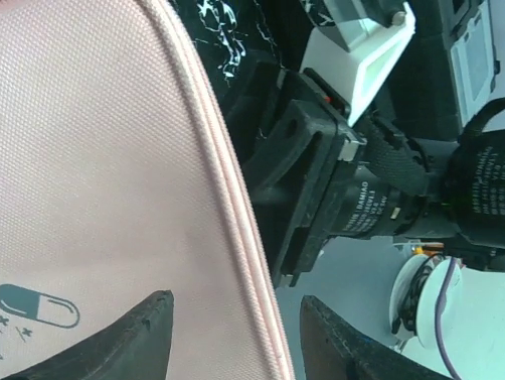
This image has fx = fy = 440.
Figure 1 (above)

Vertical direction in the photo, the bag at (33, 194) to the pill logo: down.
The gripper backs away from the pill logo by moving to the right.
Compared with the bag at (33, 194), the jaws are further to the right in the image.
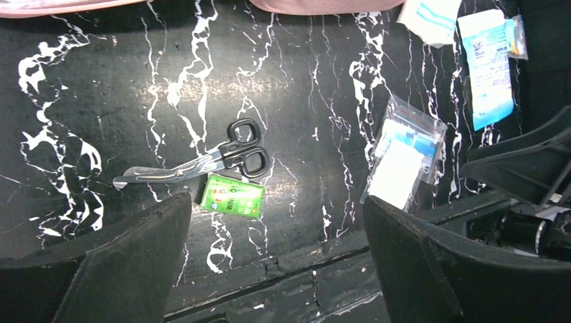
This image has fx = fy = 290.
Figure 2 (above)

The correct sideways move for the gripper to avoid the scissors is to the right.
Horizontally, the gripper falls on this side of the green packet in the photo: right
